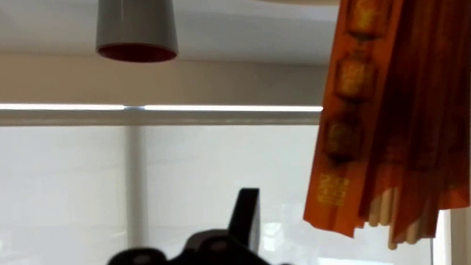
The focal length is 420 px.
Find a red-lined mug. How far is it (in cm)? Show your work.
Location: (137, 7)
Opposite edges: (98, 4), (173, 7)
Size in the image = √((173 − 98)² + (7 − 4)²) = 75 px
Real size ≈ 7.6 cm
Depth = focal length × real size / size in the image = 420 × 7.6 / 75 = 42.6 cm
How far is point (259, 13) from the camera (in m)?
0.682
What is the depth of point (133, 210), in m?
1.046
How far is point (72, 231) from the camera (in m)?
1.002
